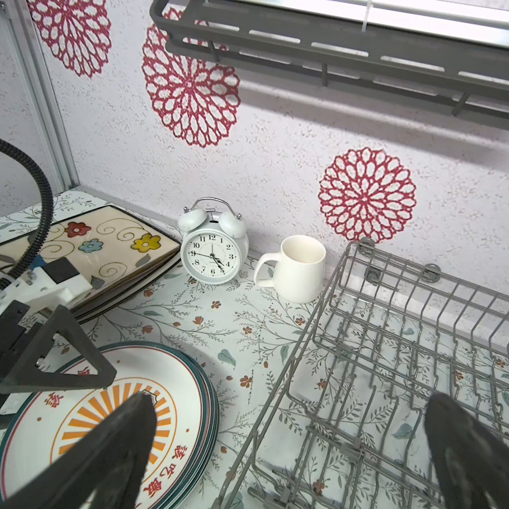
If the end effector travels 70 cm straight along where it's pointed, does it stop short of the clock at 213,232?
No.

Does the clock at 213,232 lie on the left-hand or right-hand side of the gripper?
Left.

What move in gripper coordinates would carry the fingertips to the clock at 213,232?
12.7 cm to the left, then 9.3 cm down, then 35.7 cm forward.

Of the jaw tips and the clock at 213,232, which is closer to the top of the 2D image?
The clock at 213,232.

